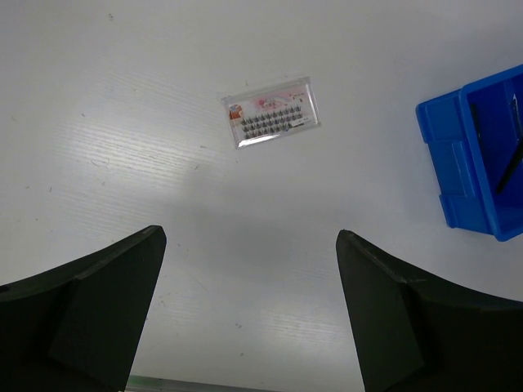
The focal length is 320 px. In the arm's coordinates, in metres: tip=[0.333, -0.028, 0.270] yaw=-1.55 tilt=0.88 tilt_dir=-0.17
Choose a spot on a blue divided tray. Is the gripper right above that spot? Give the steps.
Blue divided tray: pixel (469, 126)
Where the gripper would land: (211, 206)
Error right in the image ~ 0.294 m
Error up in the image ~ 0.097 m
Image right, in the arm's axes = (cos(yaw), sin(yaw)) = (cos(-1.55), sin(-1.55)) = (0.021, -1.000)
Image up, in the arm's axes = (-sin(yaw), cos(yaw)) = (1.000, 0.021)
Move = error right * image right + error up * image up = 0.294 * (0.021, -1.000) + 0.097 * (1.000, 0.021) = (0.103, -0.292) m
Target = tip + move = (0.333, -0.028) + (0.103, -0.292) = (0.436, -0.320) m
Distance to move = sqrt(0.103**2 + (-0.292)**2) = 0.310 m
Lined up (within 0.02 m)? 0.310 >= 0.02, so no
